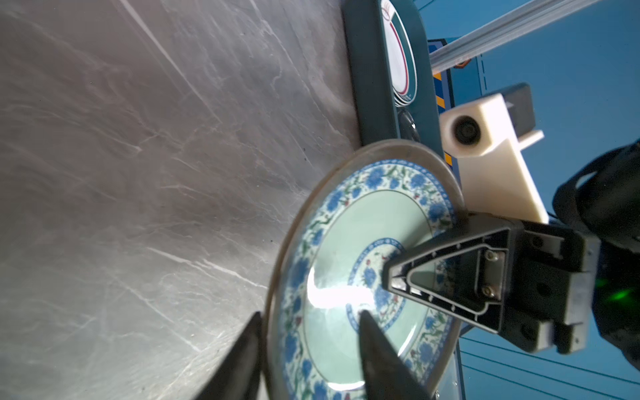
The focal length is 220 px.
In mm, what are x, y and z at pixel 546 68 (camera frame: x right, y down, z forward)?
(553, -283, 529)

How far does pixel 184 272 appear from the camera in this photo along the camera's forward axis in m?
0.173

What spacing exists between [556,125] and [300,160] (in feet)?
2.089

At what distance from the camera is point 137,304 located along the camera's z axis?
15.2cm

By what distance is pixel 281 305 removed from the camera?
8.5cm

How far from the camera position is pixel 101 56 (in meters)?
0.151

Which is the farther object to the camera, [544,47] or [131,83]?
[544,47]

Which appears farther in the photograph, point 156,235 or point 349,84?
point 349,84

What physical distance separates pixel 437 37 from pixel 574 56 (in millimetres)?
291

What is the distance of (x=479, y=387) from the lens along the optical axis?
614mm

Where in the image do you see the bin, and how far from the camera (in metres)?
(367, 69), 0.349 metres

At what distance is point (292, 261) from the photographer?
88 mm

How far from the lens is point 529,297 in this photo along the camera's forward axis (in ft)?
0.448

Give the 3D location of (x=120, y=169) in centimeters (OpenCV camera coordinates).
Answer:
(-13.0, -1.7, 15.2)

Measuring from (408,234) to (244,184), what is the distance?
0.500 feet

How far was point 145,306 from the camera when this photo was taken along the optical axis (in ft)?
0.507

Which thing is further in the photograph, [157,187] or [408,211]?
[157,187]

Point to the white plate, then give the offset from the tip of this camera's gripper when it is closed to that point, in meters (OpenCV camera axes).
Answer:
[399, 52], offset (0.178, -0.328, 0.366)
